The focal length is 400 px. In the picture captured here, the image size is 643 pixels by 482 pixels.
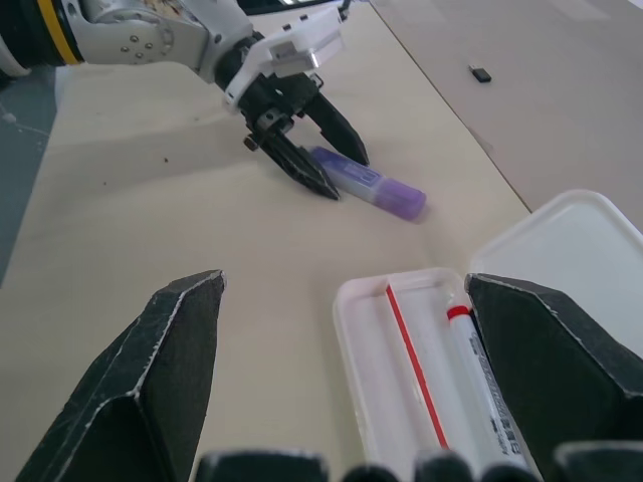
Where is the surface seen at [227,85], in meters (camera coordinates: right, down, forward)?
(-0.074, -0.127, 0.322)

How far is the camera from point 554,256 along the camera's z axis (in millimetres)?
226

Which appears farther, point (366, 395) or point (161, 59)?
point (161, 59)

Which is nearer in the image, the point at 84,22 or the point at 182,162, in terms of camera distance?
the point at 84,22

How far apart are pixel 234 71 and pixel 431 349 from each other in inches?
9.98

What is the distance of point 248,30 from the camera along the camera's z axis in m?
0.315

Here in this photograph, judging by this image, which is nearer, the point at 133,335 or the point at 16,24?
the point at 133,335

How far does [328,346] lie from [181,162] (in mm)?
212

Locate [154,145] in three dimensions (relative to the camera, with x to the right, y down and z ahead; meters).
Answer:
(-0.151, -0.088, 0.362)

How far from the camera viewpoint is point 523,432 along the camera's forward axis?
8.1 cm

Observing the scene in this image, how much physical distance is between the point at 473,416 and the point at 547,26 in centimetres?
58.2

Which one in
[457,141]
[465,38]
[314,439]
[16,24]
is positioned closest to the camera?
[314,439]

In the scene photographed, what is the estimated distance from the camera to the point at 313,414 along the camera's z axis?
0.709ft

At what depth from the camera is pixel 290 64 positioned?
279 mm

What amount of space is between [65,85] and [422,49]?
0.419 meters

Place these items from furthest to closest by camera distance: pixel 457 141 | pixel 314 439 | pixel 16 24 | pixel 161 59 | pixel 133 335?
1. pixel 457 141
2. pixel 161 59
3. pixel 16 24
4. pixel 314 439
5. pixel 133 335

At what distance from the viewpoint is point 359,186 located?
0.322 meters

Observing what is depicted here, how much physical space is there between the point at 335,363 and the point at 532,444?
0.165 m

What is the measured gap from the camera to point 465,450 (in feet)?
0.673

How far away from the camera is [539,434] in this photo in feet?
0.249

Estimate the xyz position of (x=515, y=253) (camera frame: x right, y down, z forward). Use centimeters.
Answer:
(12.0, 0.7, 24.3)

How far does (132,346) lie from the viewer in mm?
64

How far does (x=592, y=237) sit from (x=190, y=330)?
0.222 m
